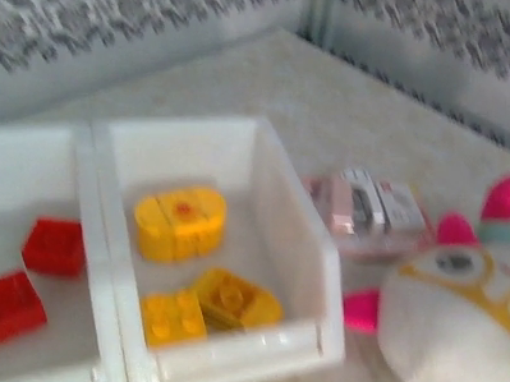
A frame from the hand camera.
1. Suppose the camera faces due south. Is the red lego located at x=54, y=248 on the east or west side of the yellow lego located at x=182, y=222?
East.
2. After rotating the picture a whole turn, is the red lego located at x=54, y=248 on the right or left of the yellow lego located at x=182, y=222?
Left.
